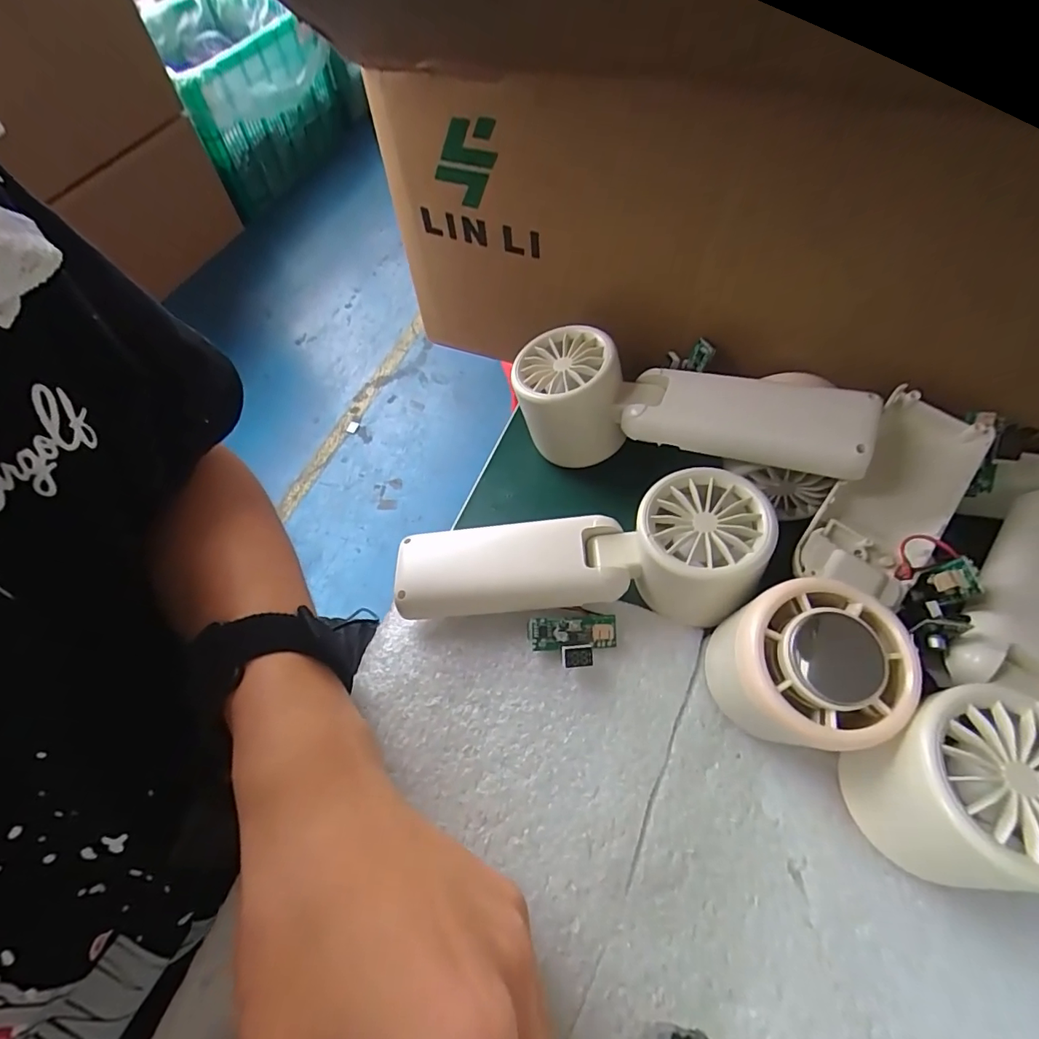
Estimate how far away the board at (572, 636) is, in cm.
22.8
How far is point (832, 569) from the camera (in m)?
0.182
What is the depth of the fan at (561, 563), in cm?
23.7
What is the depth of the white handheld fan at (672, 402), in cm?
25.6
